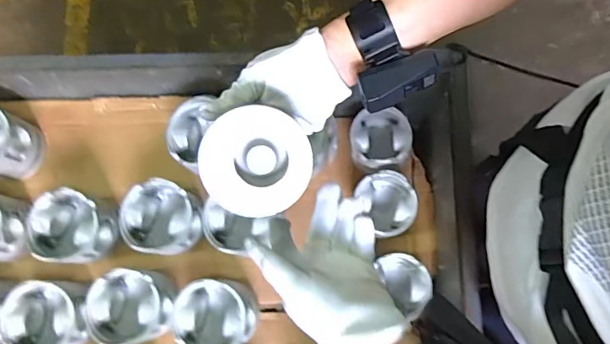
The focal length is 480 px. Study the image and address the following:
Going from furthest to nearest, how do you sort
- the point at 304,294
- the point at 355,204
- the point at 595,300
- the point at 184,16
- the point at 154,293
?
1. the point at 184,16
2. the point at 154,293
3. the point at 355,204
4. the point at 304,294
5. the point at 595,300

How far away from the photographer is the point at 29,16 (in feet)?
4.636

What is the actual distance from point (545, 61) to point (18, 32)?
4.971ft

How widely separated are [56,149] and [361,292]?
21.59 inches

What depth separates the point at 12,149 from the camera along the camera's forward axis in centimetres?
67.1

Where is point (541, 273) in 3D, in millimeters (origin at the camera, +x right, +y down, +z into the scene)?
(178, 77, 349)

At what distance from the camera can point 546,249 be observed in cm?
34.4

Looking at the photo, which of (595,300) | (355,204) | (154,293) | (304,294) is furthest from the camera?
(154,293)

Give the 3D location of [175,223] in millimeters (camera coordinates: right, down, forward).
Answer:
(-164, 66, 625)

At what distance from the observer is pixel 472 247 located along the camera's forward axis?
1.818 feet

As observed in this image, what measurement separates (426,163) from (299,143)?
1.404 feet

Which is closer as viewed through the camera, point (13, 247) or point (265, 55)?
point (265, 55)

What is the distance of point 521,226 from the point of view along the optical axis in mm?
376

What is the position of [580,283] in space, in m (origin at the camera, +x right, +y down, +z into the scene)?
(0.180, 0.073, 0.301)

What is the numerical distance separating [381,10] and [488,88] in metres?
0.840

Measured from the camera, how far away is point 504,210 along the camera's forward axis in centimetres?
41.1

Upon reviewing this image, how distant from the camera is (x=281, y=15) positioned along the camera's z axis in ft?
4.557

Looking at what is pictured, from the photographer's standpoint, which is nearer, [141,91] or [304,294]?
[304,294]

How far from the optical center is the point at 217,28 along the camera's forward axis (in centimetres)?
144.2

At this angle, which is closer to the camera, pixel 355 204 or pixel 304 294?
pixel 304 294

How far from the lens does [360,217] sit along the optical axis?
42.1cm

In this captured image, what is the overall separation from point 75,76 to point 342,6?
0.894m

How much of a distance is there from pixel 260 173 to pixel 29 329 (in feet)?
1.405
